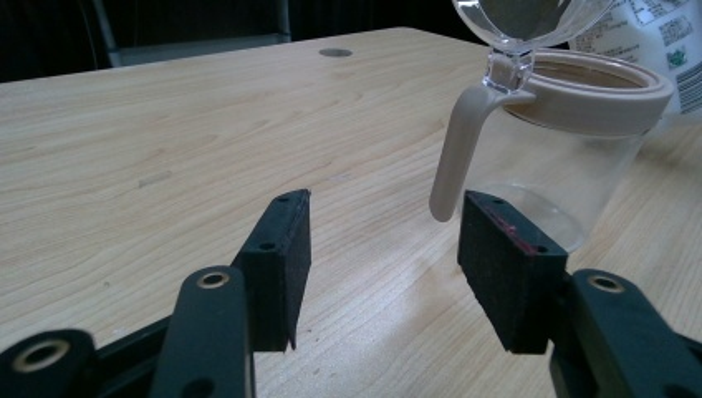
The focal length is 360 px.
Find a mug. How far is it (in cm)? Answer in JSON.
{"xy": [548, 158], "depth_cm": 17.1}
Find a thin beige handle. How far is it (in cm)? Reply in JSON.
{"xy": [480, 98], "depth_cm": 15.5}
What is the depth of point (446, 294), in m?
0.177
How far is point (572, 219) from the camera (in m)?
0.188
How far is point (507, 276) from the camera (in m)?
0.078
